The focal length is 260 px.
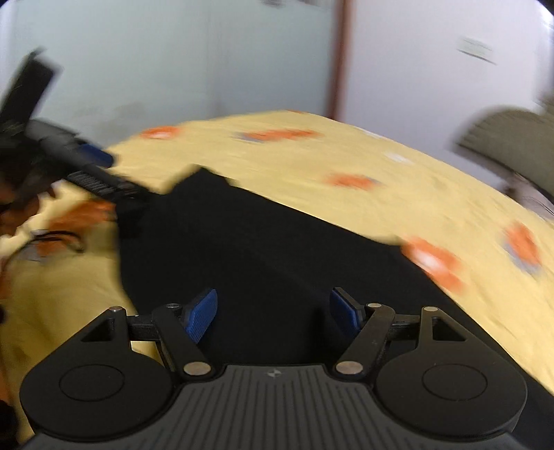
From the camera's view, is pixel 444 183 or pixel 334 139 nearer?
pixel 444 183

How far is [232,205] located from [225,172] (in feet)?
0.44

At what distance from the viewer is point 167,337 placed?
71 mm

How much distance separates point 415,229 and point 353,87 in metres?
1.37

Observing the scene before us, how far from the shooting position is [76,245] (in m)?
0.25

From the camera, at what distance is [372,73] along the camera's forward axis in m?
1.22

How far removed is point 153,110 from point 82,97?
267 millimetres

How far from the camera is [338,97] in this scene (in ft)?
4.74

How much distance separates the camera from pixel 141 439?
0.03 metres

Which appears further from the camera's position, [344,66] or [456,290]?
[344,66]

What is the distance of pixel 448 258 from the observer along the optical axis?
11.32 inches

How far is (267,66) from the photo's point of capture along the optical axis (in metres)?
1.03

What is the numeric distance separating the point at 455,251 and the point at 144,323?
36.9cm

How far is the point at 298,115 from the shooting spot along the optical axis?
842mm

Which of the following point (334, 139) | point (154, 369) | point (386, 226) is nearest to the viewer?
point (154, 369)

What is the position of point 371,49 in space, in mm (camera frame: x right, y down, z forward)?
(552, -1061, 1147)

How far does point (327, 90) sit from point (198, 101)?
92.0 cm

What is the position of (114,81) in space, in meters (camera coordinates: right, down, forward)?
(-0.507, -0.479, 0.598)

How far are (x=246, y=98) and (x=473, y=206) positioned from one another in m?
0.98

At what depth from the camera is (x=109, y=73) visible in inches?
22.56

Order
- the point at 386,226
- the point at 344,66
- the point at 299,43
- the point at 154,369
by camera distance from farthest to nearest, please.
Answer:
1. the point at 344,66
2. the point at 299,43
3. the point at 386,226
4. the point at 154,369

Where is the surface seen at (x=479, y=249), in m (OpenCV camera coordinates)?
(0.311, 0.024, 0.306)

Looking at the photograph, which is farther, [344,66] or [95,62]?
[344,66]
